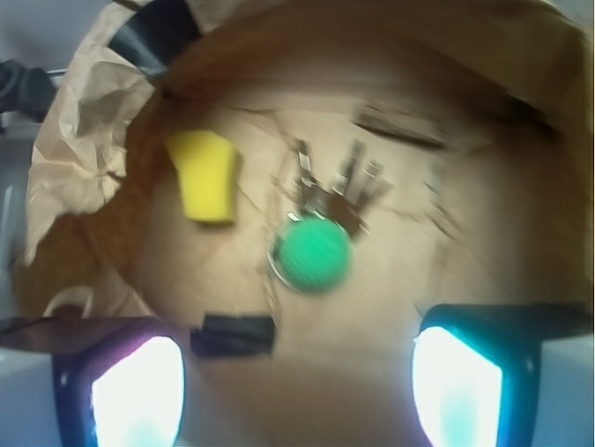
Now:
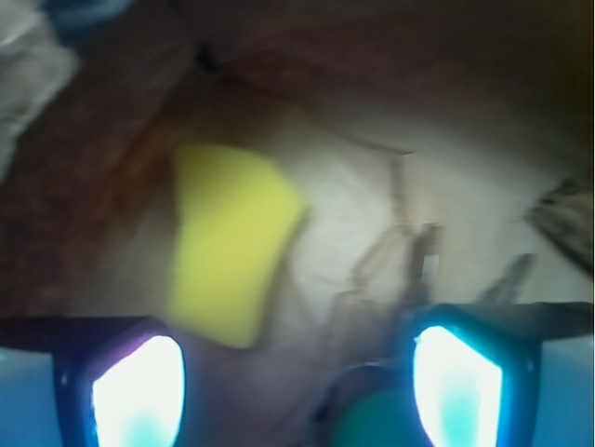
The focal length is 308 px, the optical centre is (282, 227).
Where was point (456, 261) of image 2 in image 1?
[322, 156]
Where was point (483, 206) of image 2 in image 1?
[328, 123]
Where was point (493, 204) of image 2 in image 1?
[333, 121]
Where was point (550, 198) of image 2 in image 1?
[363, 107]
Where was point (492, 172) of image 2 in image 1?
[327, 104]
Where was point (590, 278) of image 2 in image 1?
[399, 141]
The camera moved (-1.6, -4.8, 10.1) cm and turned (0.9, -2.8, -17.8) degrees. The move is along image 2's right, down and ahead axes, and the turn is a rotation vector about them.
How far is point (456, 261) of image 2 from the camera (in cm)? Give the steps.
In image 1: (322, 156)
Lens distortion: small
With the camera's turn undone = (322, 156) rotated by (-0.9, 2.8, 17.8) degrees = (356, 178)
Shift in x = 356 - 456 = -100 px
Pixels from centre = 356 - 282 = 74 px
Depth = (focal length × move right - pixels from centre × move ahead) / shift = (308 × (-1.6) - 74 × 10.1) / (-100) = (-492.8 - 747.4) / (-100) = -1240.2 / (-100) = 12.4 cm
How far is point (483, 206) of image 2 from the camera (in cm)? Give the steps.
In image 1: (328, 123)
Lens distortion: too large to triangulate
Estimated depth ≈ 11.9 cm
